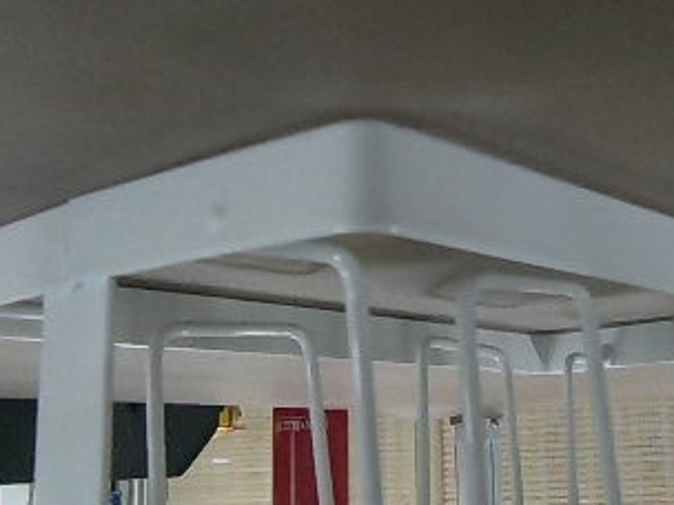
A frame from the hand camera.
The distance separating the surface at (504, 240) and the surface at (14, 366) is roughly 33 centimeters.
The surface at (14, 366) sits 43 centimeters from the camera.
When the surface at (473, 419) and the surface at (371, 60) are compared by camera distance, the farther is the surface at (473, 419).
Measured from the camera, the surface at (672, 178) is 16 centimeters away.
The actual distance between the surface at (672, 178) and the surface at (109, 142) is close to 9 centimeters.
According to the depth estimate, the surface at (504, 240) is 14 centimeters from the camera.
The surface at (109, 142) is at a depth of 14 centimeters.
